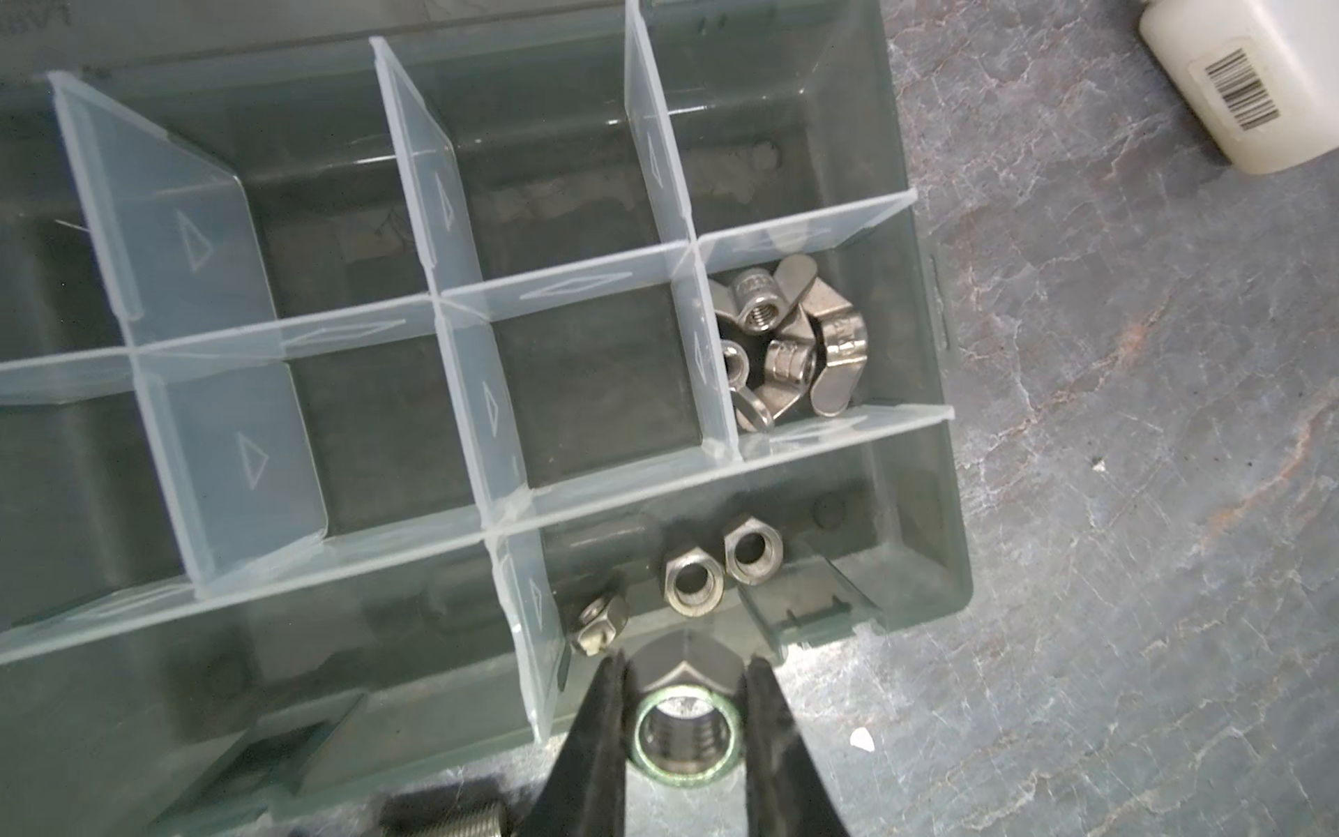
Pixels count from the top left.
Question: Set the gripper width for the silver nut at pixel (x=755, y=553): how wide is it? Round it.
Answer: approx. 2 centimetres

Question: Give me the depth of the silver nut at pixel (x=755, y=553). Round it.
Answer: approx. 19 centimetres

